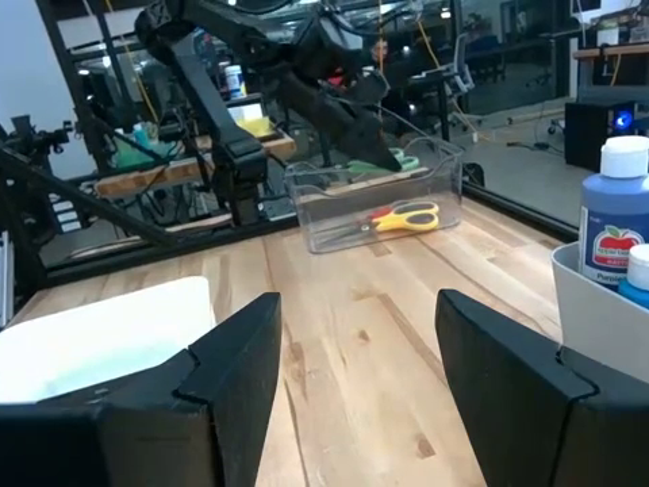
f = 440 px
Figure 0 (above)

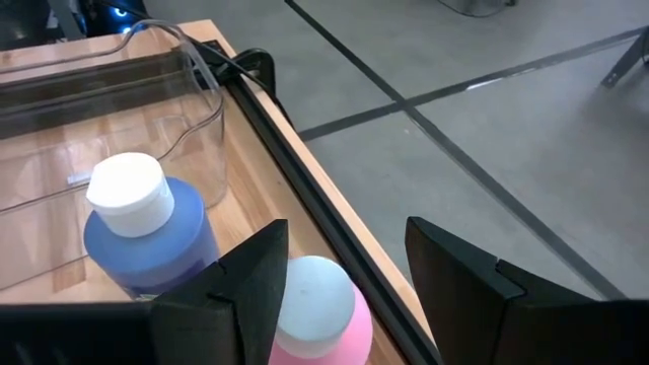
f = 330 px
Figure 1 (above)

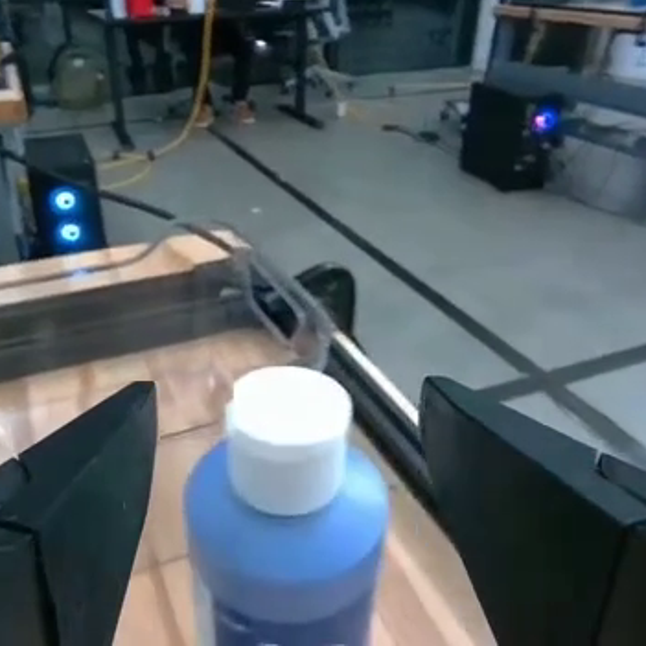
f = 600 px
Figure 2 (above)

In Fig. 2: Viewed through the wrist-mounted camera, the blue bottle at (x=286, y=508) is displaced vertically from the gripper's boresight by 1.2 inches down.
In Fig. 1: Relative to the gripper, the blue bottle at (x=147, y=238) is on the left.
